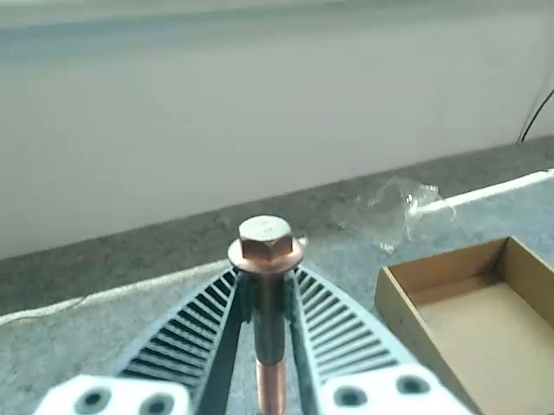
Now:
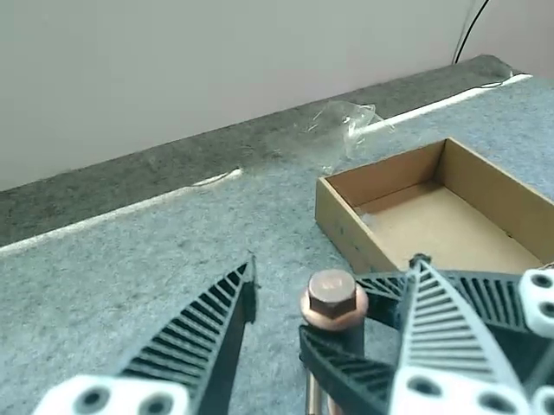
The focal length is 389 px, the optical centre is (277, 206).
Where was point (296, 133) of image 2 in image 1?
[359, 206]
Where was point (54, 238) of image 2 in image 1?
[141, 289]
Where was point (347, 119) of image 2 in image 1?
[410, 198]
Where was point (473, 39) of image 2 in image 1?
[543, 118]
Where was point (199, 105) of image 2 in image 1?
[273, 173]
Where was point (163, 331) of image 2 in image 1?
on the gripper
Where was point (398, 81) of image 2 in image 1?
[462, 158]
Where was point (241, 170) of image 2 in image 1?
[306, 240]
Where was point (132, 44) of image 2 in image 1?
[224, 123]
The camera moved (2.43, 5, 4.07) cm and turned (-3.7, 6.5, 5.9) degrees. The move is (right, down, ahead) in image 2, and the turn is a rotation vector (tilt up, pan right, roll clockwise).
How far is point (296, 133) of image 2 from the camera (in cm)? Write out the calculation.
In image 1: (359, 206)
Lens distortion: small
With the camera's turn undone = (359, 206) rotated by (3.7, -6.5, -5.9) degrees = (312, 175)
Parallax in y = 175 − 133 = 42 px
Pixels from centre = 175 − 206 = -31 px
Depth = (focal length × move down − pixels from centre × move ahead) / parallax = (389 × 5 − (-31) × 4.07) / 42 = (1945 − (-126.17)) / 42 = 2071.17 / 42 = 49.3 cm
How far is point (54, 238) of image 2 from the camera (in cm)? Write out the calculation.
In image 1: (141, 289)
Lens distortion: small
With the camera's turn undone = (141, 289) rotated by (3.7, -6.5, -5.9) degrees = (100, 283)
Parallax in x = 100 − 54 = 46 px
Pixels from centre = 100 − 277 = -177 px
Depth = (focal length × move right − pixels from centre × move ahead) / parallax = (389 × 2.43 − (-177) × 4.07) / 46 = (945.27 − (-720.39)) / 46 = 1665.66 / 46 = 36.2 cm
